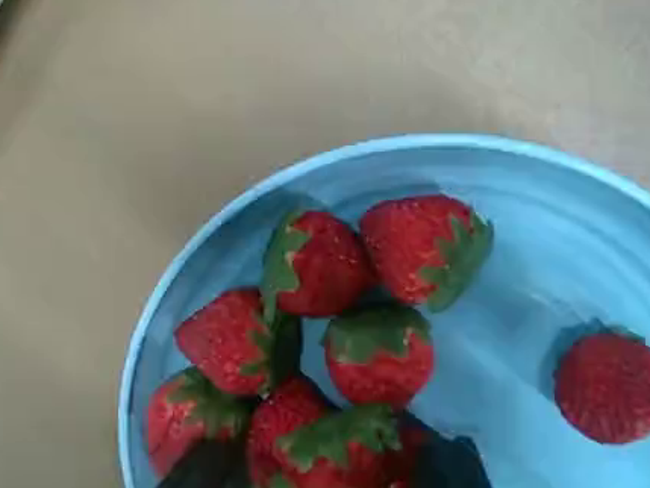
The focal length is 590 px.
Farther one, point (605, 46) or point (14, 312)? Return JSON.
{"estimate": "point (14, 312)"}
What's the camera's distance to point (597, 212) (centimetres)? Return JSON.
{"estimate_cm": 15.4}
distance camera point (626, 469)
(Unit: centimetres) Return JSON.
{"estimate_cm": 17.3}
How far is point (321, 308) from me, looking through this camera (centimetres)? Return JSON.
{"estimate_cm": 16.0}
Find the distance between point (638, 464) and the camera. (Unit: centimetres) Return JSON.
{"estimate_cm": 17.2}
